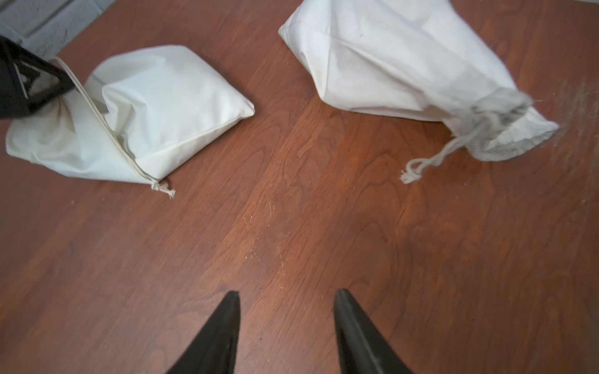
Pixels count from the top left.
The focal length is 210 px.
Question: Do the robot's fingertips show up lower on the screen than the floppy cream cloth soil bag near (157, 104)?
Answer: yes

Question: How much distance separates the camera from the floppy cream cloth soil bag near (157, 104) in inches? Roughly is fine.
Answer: 9 inches

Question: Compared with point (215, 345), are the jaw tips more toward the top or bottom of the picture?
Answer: top

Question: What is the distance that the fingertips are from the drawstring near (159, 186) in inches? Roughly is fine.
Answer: 9 inches

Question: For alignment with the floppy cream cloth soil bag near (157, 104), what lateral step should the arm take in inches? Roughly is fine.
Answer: left 6 inches

